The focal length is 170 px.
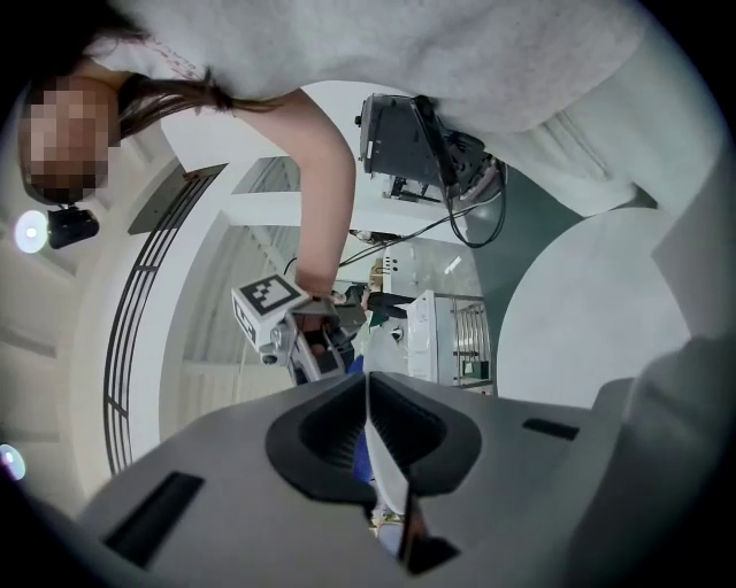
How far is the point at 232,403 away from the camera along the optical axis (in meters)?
1.794

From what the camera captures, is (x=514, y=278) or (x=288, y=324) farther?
(x=514, y=278)

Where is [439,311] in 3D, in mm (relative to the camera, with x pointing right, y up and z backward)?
(529, -151, -1176)

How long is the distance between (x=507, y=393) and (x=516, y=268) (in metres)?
1.011

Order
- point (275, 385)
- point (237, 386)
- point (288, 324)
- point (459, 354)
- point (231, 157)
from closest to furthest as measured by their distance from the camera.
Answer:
point (288, 324), point (459, 354), point (231, 157), point (237, 386), point (275, 385)

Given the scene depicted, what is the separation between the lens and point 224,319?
1806 mm

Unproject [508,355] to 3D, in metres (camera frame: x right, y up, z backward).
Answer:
(0.335, -0.152, -0.324)

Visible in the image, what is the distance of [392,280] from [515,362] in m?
3.446

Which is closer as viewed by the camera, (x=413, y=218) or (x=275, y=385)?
(x=413, y=218)

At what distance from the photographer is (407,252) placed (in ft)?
13.276

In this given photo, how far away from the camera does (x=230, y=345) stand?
75.07 inches

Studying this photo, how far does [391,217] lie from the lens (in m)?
1.478

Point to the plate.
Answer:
[376,449]

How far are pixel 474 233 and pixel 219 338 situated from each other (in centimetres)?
301.4

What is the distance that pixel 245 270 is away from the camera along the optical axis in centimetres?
221.4

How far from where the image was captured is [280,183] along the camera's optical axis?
2.816 meters

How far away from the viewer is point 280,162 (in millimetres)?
2579

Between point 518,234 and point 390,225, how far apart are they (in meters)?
1.048
